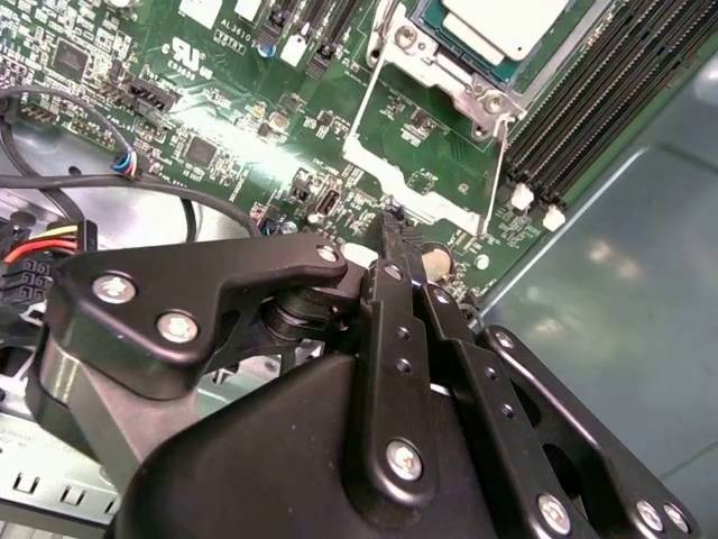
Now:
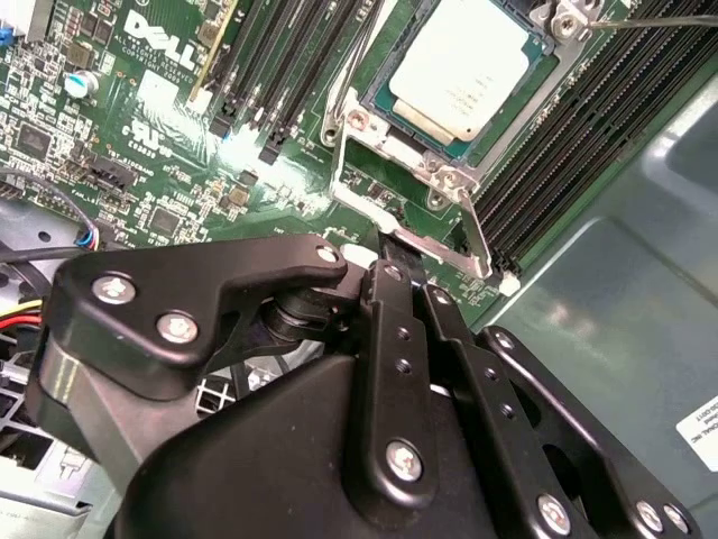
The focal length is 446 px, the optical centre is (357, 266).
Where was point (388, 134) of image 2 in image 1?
[437, 53]
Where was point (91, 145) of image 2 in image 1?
[129, 65]
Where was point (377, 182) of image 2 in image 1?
[421, 109]
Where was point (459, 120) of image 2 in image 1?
[510, 37]
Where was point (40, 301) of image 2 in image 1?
[75, 228]
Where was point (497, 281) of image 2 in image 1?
[542, 214]
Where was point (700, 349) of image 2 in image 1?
out of view
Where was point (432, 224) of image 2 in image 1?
[475, 156]
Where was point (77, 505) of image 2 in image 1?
hidden
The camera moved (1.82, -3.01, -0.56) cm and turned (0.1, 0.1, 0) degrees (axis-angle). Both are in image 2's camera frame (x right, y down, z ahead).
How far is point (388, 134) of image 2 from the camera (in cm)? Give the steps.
Same point in image 1: (437, 53)
Lens distortion: small
Corrected for the turn = (437, 53) rotated by (-0.1, -0.1, 0) degrees = (436, 54)
Parallax in y = 54 - 134 = -80 px
Pixels from centre = 54 - 266 = -212 px
Depth = (focal length * move down - pixels from centre * move ahead) / parallax = (446 * (-3.01) - (-212) * (-0.56)) / (-80) = (-1342.46 - 118.72) / (-80) = -1461.18 / (-80) = 18.3 cm
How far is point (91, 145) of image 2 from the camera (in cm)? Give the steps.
Same point in image 1: (129, 65)
Lens distortion: small
Corrected for the turn = (129, 65) rotated by (-0.1, -0.1, 0) degrees = (128, 66)
Parallax in y = 66 - 145 = -79 px
Pixels from centre = 66 - 266 = -200 px
Depth = (focal length * move down - pixels from centre * move ahead) / parallax = (446 * (-3.01) - (-200) * (-0.56)) / (-79) = (-1342.46 - 112) / (-79) = -1454.46 / (-79) = 18.4 cm
